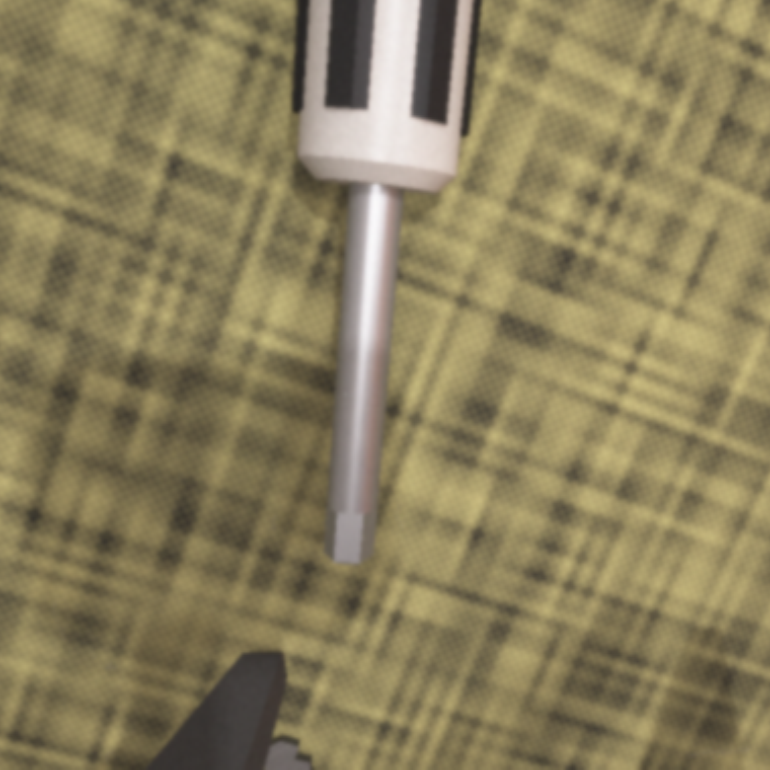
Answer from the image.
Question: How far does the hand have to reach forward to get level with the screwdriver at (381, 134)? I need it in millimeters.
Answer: 27 millimeters.

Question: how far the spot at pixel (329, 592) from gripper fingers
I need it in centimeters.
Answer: Around 4.8 centimeters, I'd say.

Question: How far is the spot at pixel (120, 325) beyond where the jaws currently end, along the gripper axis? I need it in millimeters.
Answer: Roughly 38 millimeters ahead of the tips.

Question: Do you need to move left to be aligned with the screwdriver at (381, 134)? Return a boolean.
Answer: True

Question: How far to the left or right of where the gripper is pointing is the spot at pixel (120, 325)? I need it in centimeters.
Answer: Looks like 7.7 centimeters left.

